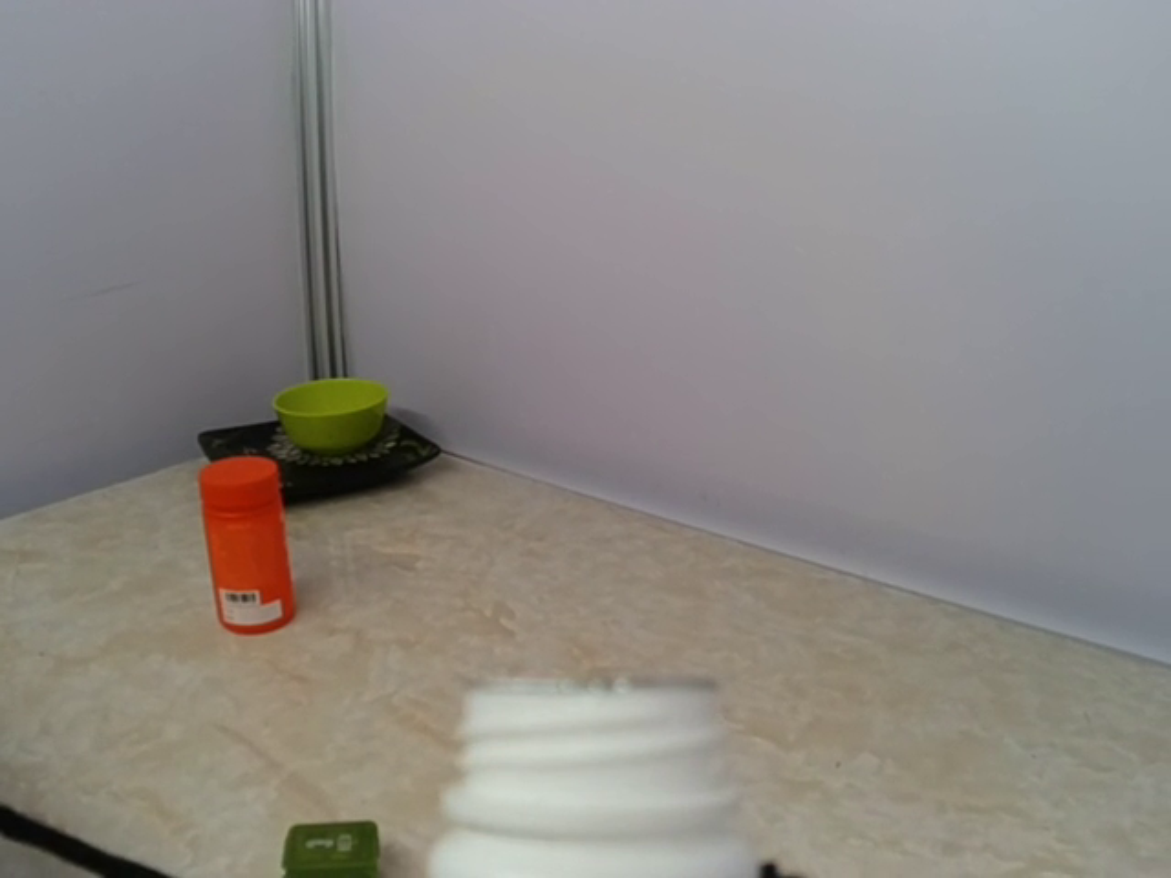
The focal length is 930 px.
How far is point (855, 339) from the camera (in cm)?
67.4
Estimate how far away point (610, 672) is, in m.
0.557
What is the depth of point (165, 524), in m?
0.755
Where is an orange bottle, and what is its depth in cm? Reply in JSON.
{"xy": [238, 485], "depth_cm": 55.4}
